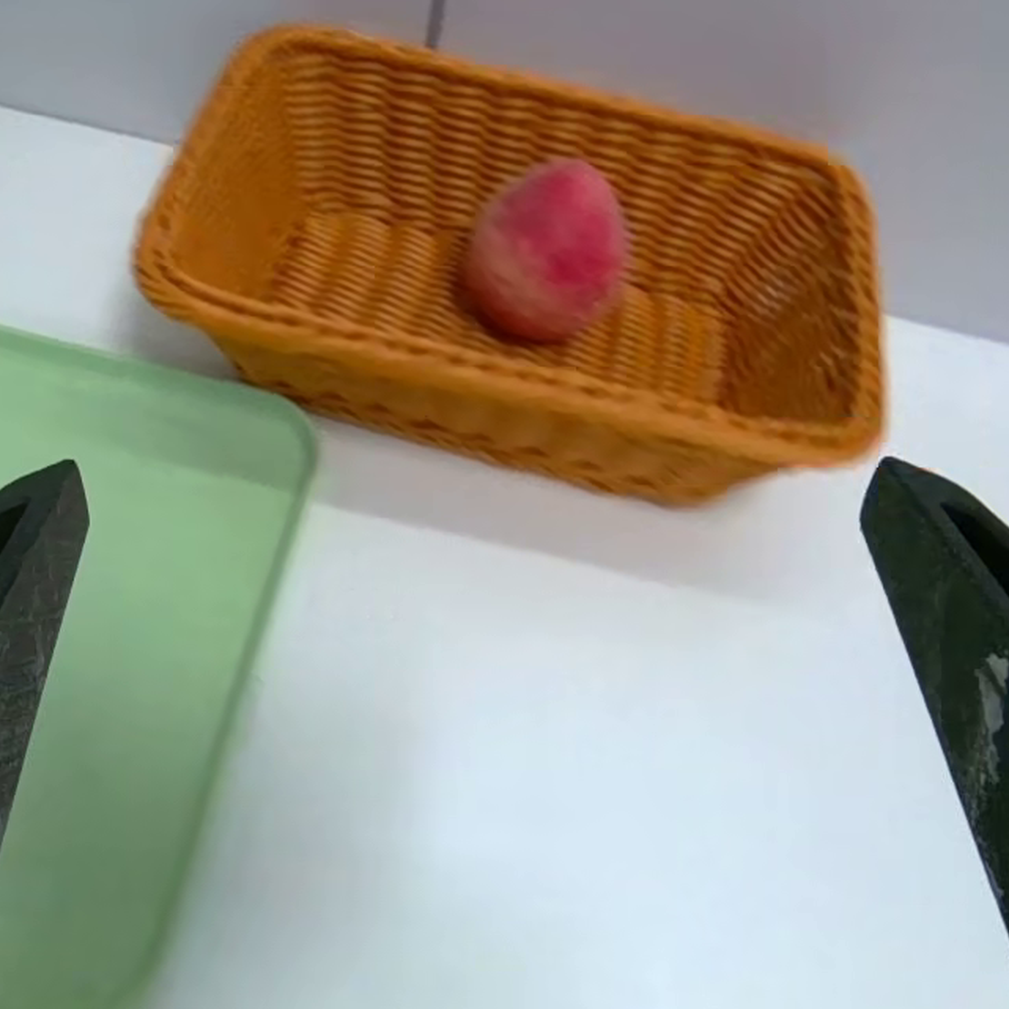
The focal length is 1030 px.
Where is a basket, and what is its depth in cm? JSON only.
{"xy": [356, 142], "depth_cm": 49.8}
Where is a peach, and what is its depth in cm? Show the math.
Pixel: (545, 252)
Edge pixels: (474, 303), (620, 208)
Apparent span = √((620 - 474)² + (303 - 208)²) = 174 px
Actual span ≈ 7.5 cm
Distance from the camera = focal length × actual span / apparent span = 1030 × 7.5 / 174 = 44.4 cm
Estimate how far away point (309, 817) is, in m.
0.364
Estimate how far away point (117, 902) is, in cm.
33.9
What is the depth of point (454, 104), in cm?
47.8
